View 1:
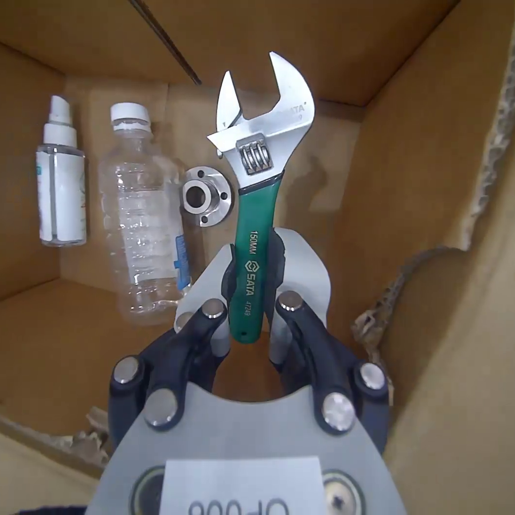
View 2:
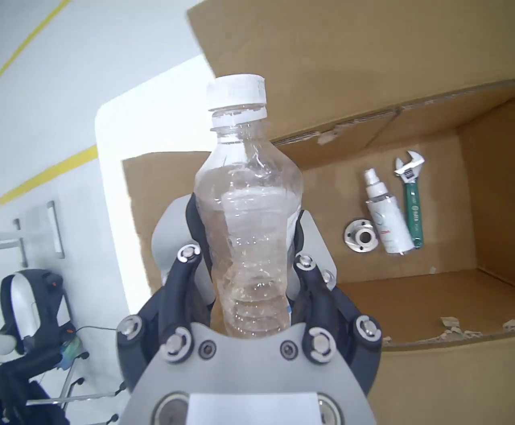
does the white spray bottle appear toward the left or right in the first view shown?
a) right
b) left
b
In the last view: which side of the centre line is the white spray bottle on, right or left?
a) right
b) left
a
